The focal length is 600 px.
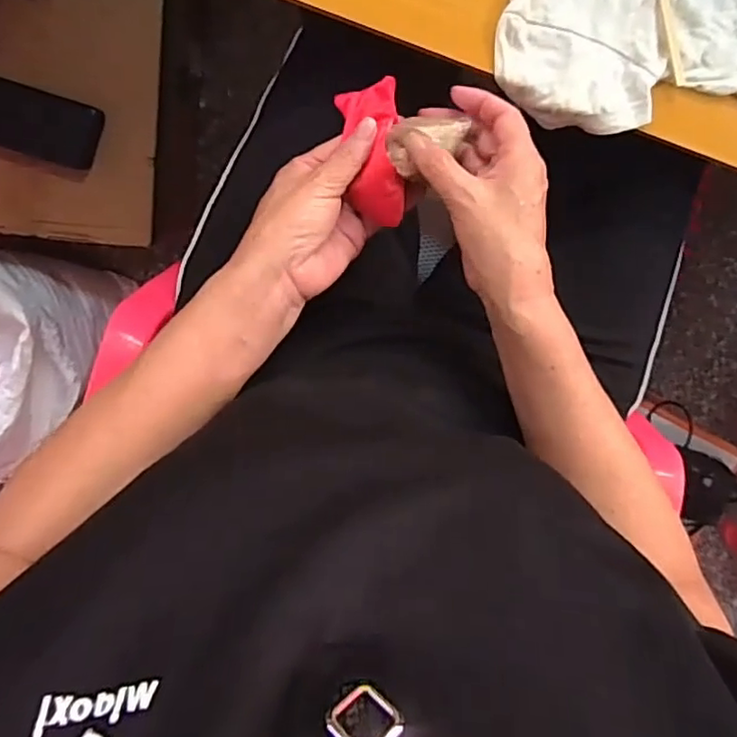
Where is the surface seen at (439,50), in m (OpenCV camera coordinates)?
(0.048, -0.217, 0.366)

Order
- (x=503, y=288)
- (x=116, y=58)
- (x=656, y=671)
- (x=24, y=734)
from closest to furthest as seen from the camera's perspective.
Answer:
(x=24, y=734), (x=656, y=671), (x=503, y=288), (x=116, y=58)

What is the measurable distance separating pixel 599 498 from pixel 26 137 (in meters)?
0.689

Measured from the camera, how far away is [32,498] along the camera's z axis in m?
0.353

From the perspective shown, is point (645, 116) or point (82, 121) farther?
point (82, 121)

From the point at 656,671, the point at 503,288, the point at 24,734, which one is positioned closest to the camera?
the point at 24,734

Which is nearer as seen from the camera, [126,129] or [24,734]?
[24,734]

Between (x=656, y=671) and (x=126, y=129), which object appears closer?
(x=656, y=671)

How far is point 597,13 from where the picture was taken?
353 mm

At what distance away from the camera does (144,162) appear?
686 millimetres

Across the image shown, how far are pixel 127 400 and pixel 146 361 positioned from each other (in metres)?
0.023

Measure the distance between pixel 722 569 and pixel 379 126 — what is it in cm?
104.3

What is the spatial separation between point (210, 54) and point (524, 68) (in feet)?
1.944

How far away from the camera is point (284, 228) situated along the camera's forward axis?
35.7 cm

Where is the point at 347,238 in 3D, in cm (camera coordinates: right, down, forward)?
(-1.3, -9.3, 39.8)

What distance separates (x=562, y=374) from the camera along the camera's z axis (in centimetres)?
35.9

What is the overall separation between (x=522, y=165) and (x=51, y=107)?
22.66 inches

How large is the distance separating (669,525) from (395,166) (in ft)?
0.911

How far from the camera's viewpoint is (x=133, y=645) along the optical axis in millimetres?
221

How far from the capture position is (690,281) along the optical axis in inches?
36.58

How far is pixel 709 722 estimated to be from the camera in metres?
0.218

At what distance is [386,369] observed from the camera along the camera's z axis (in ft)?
1.277

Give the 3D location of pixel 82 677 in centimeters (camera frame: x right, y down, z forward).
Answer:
(-8.4, 8.7, 21.2)
